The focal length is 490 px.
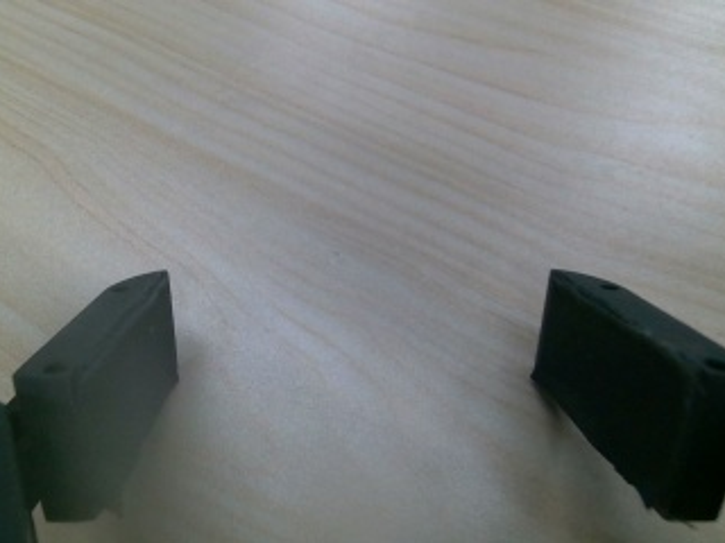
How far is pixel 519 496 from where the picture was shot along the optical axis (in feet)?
0.311

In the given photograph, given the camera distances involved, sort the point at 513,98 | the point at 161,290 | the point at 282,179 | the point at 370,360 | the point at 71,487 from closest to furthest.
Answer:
1. the point at 71,487
2. the point at 161,290
3. the point at 370,360
4. the point at 282,179
5. the point at 513,98

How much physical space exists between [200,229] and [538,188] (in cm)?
8.6

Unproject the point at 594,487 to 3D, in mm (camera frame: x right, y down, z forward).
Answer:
(43, 41, 97)

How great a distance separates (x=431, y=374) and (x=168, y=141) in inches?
3.61

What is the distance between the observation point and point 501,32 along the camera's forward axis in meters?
0.162

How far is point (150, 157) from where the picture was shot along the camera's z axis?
0.416ft

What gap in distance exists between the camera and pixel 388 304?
0.367 ft

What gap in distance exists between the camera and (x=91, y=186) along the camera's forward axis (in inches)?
4.76

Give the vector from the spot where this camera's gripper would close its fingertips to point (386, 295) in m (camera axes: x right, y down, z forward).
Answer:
(0.008, -0.001, 0.000)

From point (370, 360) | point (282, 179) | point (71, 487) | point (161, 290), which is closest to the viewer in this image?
point (71, 487)

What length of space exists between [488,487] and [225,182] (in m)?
0.092

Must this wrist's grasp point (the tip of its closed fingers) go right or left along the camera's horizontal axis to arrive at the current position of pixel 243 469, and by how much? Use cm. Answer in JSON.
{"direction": "left", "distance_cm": 2.0}

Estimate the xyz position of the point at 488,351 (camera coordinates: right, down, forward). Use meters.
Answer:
(0.027, 0.017, 0.108)

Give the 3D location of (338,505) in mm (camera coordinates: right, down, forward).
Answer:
(-5, 43, 91)

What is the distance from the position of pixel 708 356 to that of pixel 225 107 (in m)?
0.123

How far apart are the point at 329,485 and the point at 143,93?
0.388 ft

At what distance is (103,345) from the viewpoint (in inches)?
2.43

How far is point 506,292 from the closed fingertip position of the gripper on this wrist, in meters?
0.035

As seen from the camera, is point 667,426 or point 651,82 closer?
point 667,426

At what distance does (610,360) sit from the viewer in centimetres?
7.7

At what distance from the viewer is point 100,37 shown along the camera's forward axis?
0.490 feet

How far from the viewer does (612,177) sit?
135 millimetres

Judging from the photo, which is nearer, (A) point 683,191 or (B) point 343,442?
(B) point 343,442

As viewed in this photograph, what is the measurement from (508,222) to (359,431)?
63mm

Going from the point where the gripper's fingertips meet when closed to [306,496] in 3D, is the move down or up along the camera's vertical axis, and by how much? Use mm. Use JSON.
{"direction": "down", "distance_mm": 36}

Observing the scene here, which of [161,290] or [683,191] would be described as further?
[683,191]
